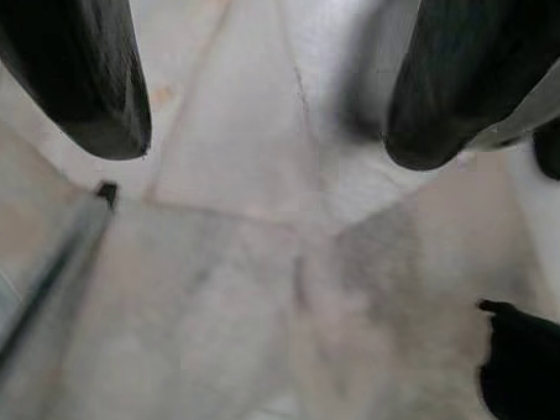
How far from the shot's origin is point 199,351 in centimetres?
62.7

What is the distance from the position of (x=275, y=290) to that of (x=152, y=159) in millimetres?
224

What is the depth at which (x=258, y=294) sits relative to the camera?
0.63 meters

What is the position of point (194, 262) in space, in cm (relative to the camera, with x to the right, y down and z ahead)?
(-10.8, 6.6, 62.1)

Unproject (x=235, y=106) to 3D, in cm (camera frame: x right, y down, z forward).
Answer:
(-5.5, -12.7, 60.9)

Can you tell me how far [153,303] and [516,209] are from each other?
1.534ft

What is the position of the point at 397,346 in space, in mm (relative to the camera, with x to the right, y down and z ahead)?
(147, 172, 632)

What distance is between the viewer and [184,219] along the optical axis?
61.7 cm

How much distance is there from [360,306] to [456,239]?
0.15 m

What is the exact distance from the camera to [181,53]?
0.60 m

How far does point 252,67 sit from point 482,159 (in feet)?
1.01

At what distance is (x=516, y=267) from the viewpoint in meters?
0.63

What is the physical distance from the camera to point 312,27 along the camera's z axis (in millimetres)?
606

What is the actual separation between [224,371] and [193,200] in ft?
0.72

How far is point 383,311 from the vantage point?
2.066 ft

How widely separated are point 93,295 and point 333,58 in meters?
0.42

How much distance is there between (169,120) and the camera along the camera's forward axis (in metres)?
0.61

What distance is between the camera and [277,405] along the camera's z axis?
2.073ft
